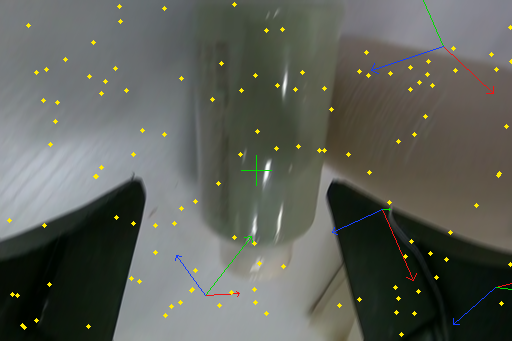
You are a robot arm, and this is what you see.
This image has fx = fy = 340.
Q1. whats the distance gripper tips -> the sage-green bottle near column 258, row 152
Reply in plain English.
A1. The gap is 0.020 metres.

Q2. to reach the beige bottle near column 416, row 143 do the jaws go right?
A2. Yes.

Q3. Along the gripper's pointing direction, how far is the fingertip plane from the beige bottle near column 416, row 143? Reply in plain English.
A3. Something like 0.019 metres.

